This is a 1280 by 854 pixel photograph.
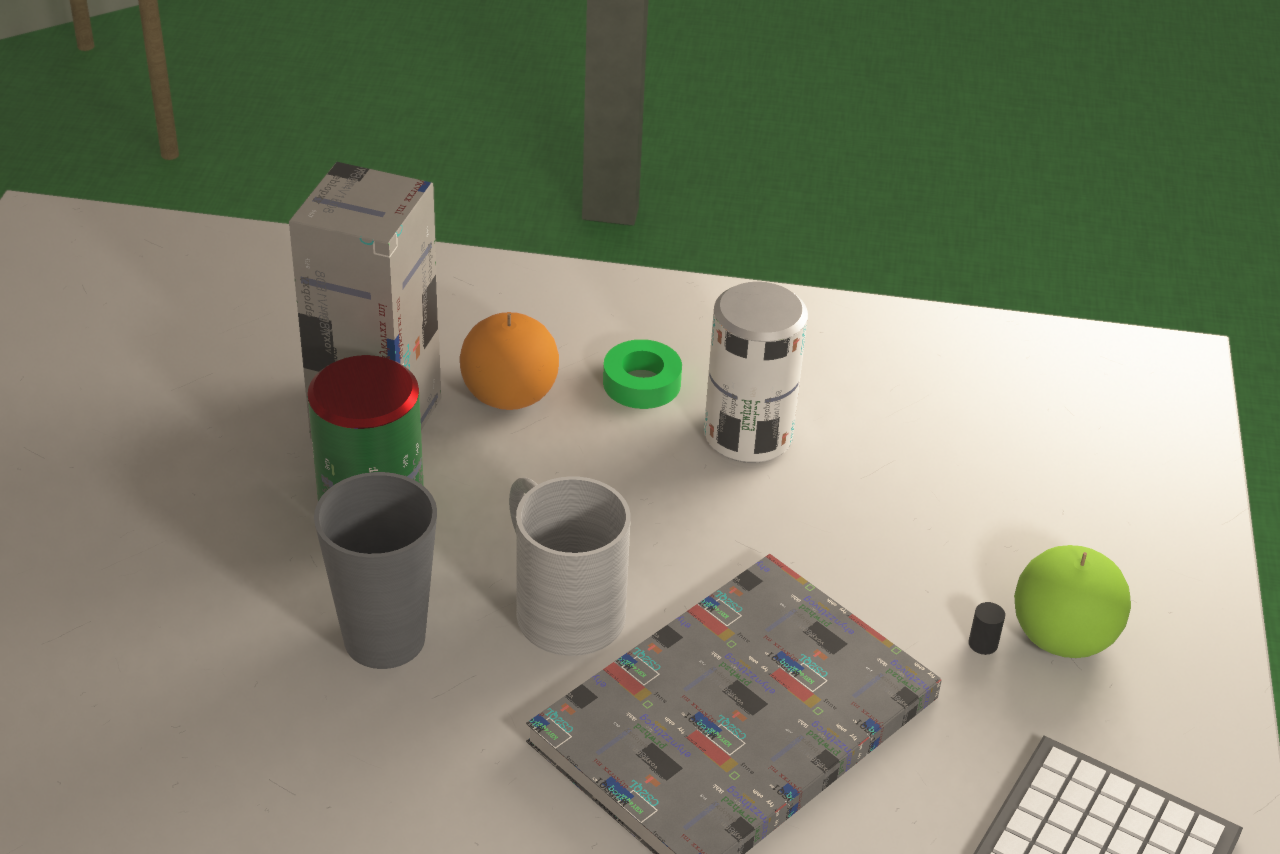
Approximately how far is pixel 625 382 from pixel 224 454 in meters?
0.298

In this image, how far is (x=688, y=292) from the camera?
157.5 cm

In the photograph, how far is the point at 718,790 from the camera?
3.864 feet

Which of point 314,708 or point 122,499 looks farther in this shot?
point 122,499

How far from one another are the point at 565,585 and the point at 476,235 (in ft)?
5.952

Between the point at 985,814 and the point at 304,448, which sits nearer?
the point at 985,814

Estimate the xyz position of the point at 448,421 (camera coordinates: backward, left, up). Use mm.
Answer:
(-1447, 142, 4)

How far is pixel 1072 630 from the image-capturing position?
1.252 m

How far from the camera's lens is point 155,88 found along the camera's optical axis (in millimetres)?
3028

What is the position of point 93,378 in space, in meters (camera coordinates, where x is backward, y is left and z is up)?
(-1.468, 0.411, 0.036)

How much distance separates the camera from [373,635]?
123.8cm

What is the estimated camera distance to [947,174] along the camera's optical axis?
10.394 ft

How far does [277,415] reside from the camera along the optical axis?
1.445m

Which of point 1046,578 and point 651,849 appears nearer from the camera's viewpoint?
point 651,849

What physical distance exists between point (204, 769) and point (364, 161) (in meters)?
2.044

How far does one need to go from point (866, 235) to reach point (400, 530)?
1.882 m

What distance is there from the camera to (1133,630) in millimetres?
1315
